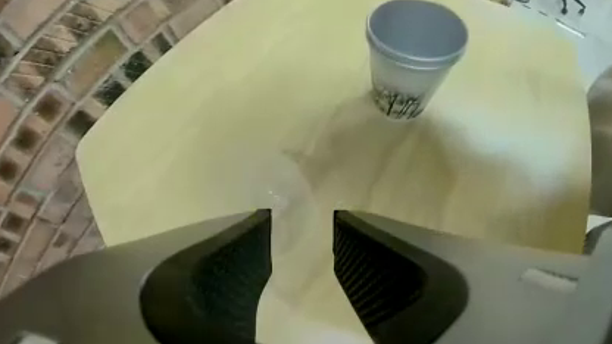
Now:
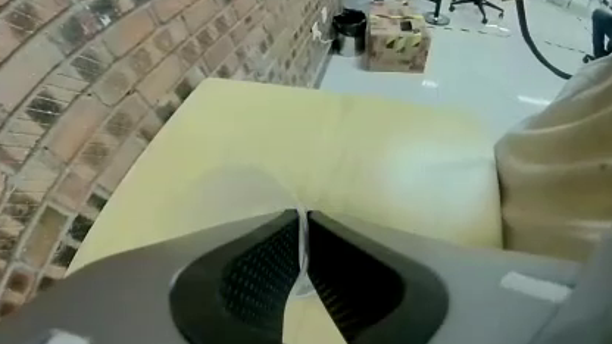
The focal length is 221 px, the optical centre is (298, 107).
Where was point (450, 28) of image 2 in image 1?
[529, 7]
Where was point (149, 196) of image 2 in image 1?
[221, 40]
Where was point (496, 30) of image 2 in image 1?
[574, 24]
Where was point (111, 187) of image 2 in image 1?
[178, 34]
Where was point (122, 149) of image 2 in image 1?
out of view
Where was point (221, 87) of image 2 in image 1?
out of view
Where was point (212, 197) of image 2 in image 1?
[293, 41]
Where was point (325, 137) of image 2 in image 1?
hidden
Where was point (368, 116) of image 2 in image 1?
[462, 5]
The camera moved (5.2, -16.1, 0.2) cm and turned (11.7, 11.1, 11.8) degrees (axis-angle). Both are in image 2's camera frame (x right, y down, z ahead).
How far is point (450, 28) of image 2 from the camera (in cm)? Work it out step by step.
In image 1: (529, 7)
Lens distortion: too large to triangulate
Estimated depth: about 183.6 cm
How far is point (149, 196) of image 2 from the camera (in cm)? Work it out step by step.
In image 1: (221, 40)
Lens distortion: too large to triangulate
Estimated depth: about 32.7 cm
